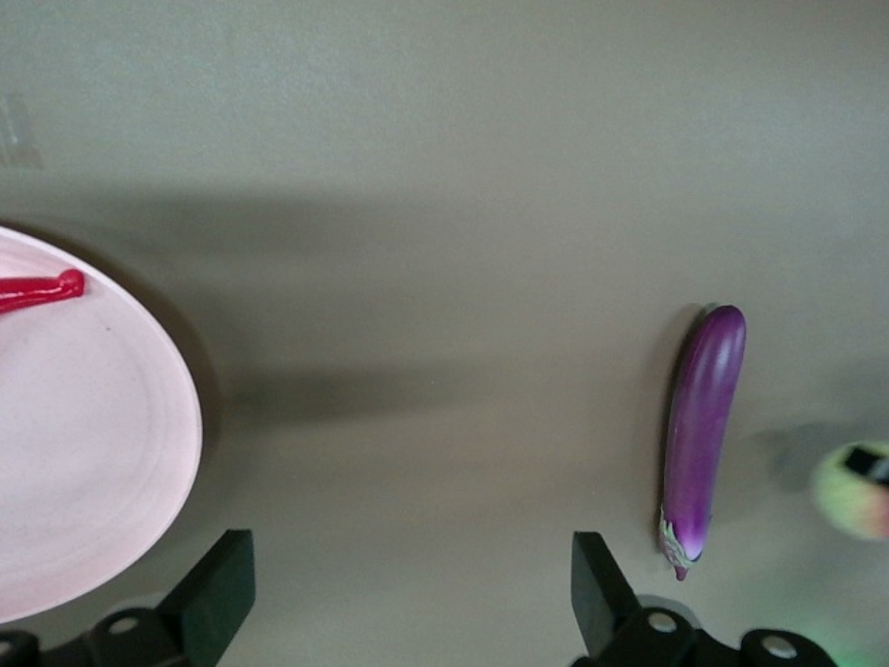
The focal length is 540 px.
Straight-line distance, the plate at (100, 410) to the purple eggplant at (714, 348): 37.5 centimeters.
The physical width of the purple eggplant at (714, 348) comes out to 4.1 centimeters.
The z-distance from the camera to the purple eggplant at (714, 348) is 37.1 centimeters.
